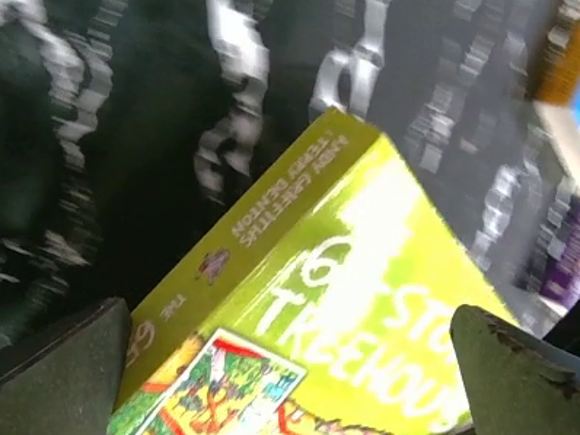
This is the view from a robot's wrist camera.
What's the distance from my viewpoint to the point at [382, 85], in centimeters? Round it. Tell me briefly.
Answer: In this image, the depth of the point at [382, 85] is roughly 23 cm.
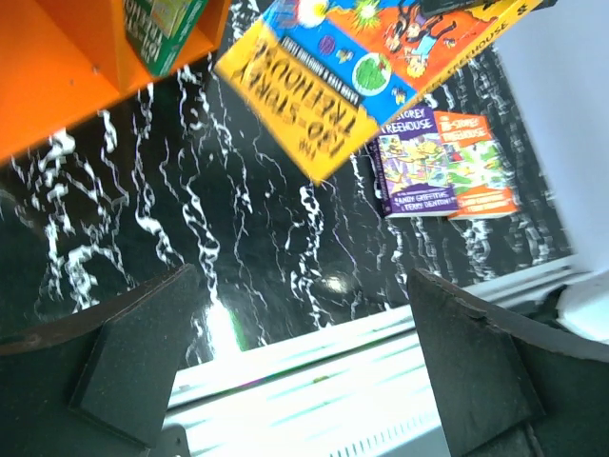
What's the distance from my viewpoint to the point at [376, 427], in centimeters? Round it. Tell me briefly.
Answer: In this image, the depth of the point at [376, 427] is roughly 49 cm.
